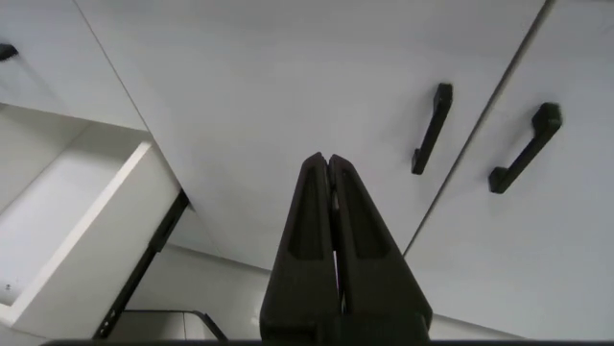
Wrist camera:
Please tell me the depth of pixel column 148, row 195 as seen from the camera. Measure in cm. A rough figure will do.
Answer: ~50 cm
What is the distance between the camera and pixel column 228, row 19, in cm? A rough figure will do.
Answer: ~27 cm
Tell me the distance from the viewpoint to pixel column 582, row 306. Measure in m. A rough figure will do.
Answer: ~0.53 m
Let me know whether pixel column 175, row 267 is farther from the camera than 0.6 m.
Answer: yes
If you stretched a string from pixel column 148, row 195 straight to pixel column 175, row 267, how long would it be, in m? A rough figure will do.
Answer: ~0.45 m
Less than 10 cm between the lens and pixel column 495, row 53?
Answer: no
